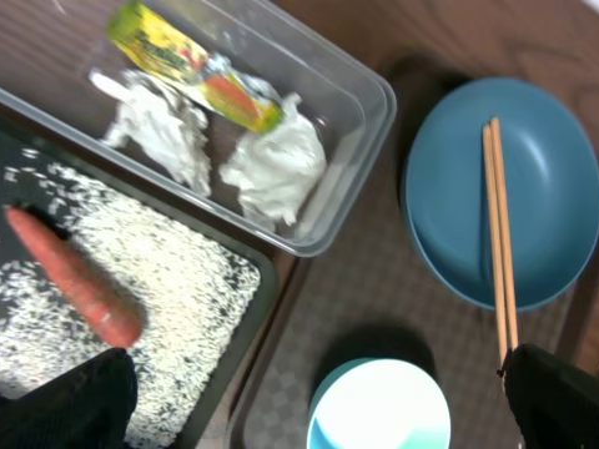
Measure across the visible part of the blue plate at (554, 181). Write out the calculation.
Real size ≈ 19.1 cm
Opposite edges: (412, 148), (596, 240)
Size in pixels = sqrt((596 - 412)^2 + (240 - 148)^2) = 206 px
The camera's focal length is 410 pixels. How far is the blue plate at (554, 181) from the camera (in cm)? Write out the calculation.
Distance = focal length * real size / size in pixels = 410 * 19.1 / 206 = 38.0 cm
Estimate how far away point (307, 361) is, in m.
0.348
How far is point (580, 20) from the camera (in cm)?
44.4
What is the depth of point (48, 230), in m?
0.295
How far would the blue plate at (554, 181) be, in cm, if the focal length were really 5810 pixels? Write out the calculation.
Distance = focal length * real size / size in pixels = 5810 * 19.1 / 206 = 538.7 cm
